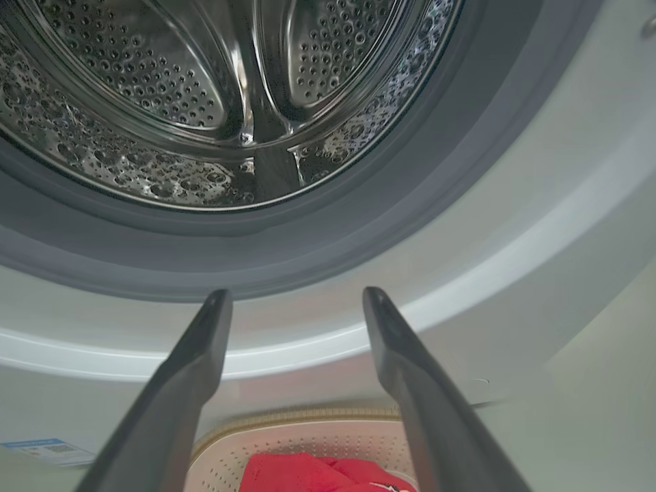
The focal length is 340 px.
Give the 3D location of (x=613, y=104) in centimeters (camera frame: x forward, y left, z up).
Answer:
(17.0, -13.6, 6.7)

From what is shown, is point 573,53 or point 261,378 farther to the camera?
point 261,378

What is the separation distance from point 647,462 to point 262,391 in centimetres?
66.0

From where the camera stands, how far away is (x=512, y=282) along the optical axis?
252 mm

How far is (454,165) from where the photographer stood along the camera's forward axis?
0.191 m

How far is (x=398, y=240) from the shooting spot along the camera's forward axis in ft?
0.727

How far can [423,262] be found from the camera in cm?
23.2

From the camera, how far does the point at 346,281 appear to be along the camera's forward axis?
23.7cm

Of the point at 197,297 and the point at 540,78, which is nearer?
the point at 540,78

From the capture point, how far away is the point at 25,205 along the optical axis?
16.8cm

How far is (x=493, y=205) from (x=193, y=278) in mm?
196

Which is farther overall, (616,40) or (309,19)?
(309,19)

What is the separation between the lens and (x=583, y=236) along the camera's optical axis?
0.228 metres

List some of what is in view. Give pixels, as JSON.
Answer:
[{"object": "drum", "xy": [162, 102]}]

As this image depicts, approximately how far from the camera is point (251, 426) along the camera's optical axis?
324 mm

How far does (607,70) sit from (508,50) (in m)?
0.053

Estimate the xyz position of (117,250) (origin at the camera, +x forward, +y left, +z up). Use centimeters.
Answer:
(19.8, 13.3, -0.3)

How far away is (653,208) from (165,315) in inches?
12.90
